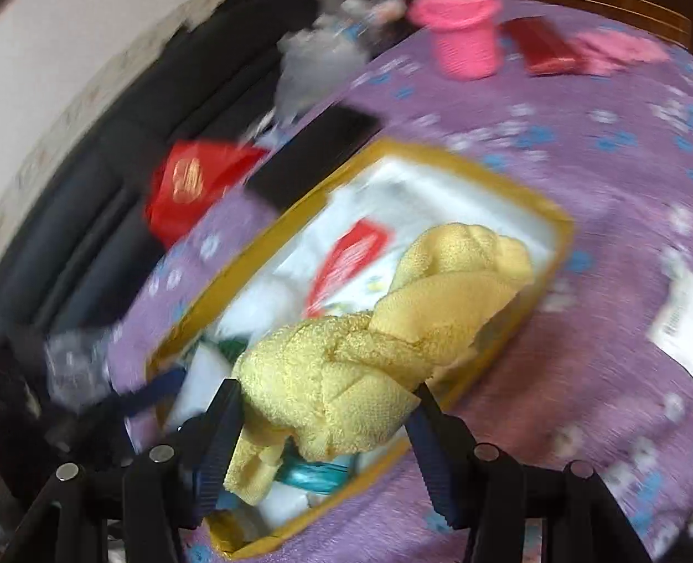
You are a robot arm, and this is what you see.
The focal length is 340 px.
Q1. Is point (175, 393) nearer to the camera than point (154, 170), or the other way round?
A1. point (175, 393)

Q2. What's the depth of point (65, 358) in this frame? I need it in mm. Roughly is fine. Just the number.
A2. 813

Q3. depth from camera for point (352, 47)
I need it in mm. Roughly is fine. Just the number.
A3. 882

Q4. Point (372, 13) and point (397, 499): which is further from the camera?
A4. point (372, 13)

Q5. Compute the depth of point (153, 253) in camera coordinates. I need it in mm. Roughly is fine. Just the number.
A5. 962

Q6. Determine the distance from point (175, 393) to point (65, 358). I need it in mm. Roughly is fine. Just the number.
A6. 1029

